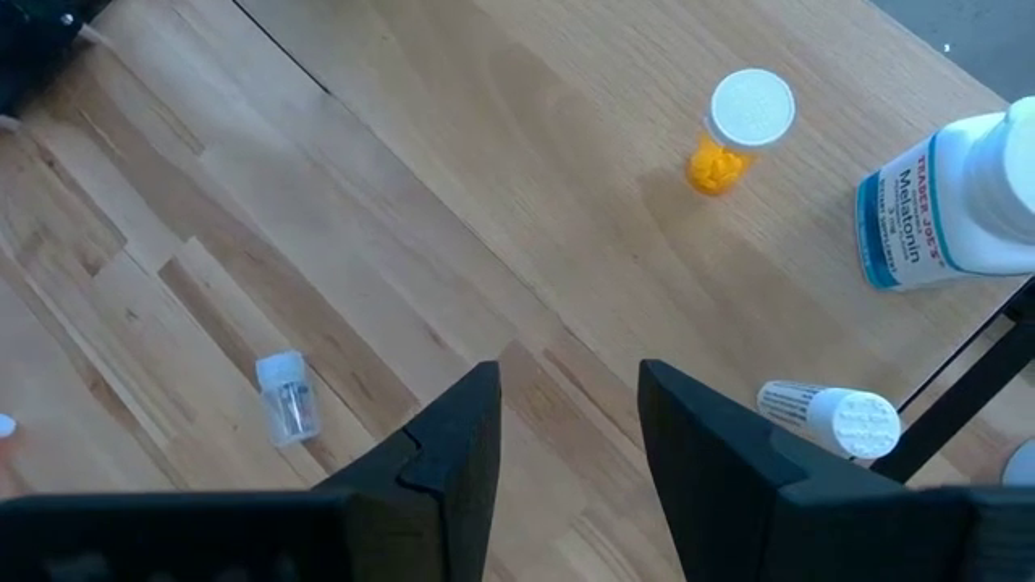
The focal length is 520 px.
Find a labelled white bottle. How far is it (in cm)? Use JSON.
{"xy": [954, 204], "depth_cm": 15.6}
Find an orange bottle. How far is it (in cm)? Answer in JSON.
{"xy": [736, 131], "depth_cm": 16.9}
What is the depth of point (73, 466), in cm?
41.0
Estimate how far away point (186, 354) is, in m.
0.41
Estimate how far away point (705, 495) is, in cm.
7.5
